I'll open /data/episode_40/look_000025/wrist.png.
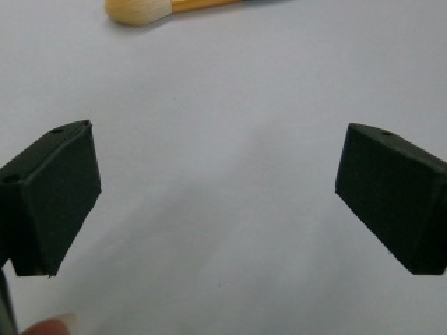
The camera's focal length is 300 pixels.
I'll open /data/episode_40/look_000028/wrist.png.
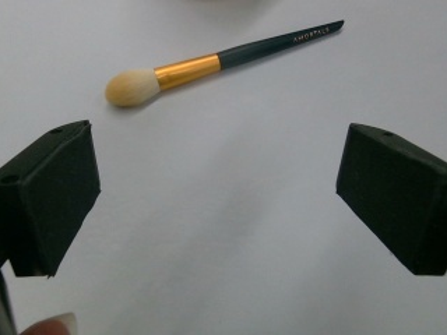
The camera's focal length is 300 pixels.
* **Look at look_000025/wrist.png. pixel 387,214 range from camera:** 8.5 cm.
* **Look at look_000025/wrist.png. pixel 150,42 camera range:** 16.9 cm.
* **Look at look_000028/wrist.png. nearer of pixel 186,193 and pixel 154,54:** Pixel 186,193.
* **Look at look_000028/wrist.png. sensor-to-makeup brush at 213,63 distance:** 21.4 cm.
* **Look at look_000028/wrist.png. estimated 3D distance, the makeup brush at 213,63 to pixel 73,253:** 15.3 cm.
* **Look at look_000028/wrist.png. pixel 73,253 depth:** 16.8 cm.
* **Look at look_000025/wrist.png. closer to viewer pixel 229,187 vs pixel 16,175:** Pixel 16,175.
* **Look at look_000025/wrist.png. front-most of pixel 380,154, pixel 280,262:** Pixel 380,154.
